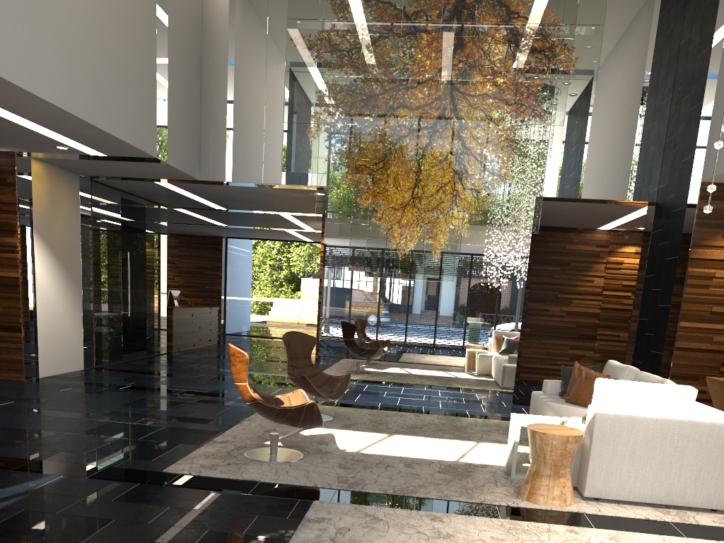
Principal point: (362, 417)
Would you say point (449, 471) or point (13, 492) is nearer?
point (13, 492)

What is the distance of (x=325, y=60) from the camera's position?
7195mm

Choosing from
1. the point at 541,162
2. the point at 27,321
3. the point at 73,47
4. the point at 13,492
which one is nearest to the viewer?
the point at 13,492

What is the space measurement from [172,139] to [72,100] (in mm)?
2170

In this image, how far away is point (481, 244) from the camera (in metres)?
8.25

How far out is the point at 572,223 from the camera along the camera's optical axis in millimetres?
10265

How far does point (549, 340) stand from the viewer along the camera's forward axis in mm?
11210

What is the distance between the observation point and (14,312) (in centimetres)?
773

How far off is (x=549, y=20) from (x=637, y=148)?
2.00m

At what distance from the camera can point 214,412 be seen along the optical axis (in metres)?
6.70

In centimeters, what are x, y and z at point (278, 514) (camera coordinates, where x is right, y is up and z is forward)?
(-51, -59, 376)

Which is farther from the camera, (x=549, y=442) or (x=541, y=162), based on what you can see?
(x=541, y=162)

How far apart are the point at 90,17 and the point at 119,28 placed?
0.55 m

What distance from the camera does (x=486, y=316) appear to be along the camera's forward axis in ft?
27.6

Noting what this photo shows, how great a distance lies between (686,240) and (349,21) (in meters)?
4.60

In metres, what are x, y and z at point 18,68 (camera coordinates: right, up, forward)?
(-2.70, 2.74, 4.79)

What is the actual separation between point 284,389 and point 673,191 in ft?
18.1

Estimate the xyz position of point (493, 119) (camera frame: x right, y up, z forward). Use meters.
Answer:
(1.54, 3.48, 7.10)

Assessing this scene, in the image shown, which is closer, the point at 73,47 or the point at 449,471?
the point at 449,471

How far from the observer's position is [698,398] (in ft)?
22.9

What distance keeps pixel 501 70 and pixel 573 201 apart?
6.85ft

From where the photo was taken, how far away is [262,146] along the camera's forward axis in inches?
329

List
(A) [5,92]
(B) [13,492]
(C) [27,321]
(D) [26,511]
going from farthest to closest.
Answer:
(C) [27,321], (A) [5,92], (B) [13,492], (D) [26,511]
